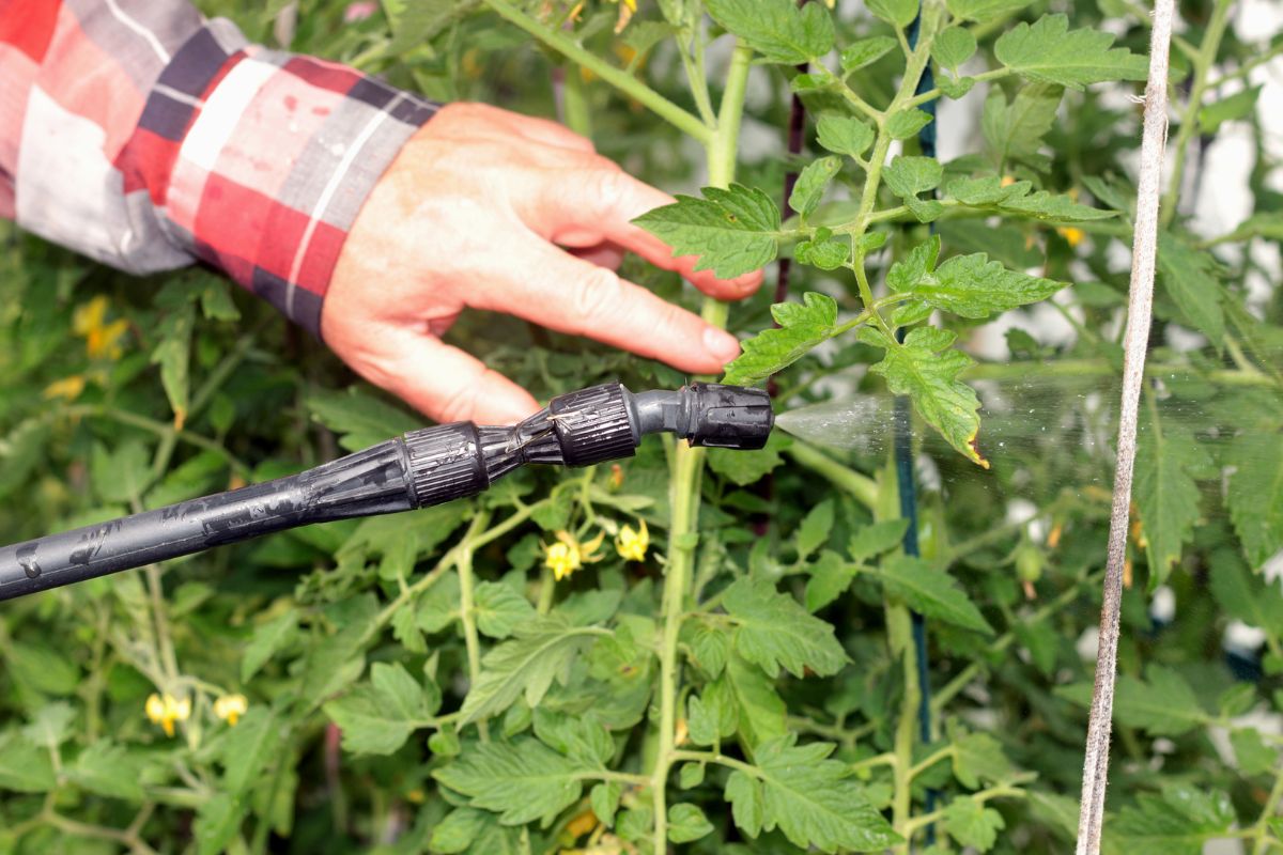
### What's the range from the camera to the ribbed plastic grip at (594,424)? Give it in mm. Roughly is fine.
631 mm

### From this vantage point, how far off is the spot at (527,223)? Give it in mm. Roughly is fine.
738 mm

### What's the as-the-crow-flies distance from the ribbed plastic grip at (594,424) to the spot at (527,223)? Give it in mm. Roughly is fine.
140 mm

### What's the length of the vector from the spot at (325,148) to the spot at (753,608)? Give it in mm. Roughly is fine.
270 mm

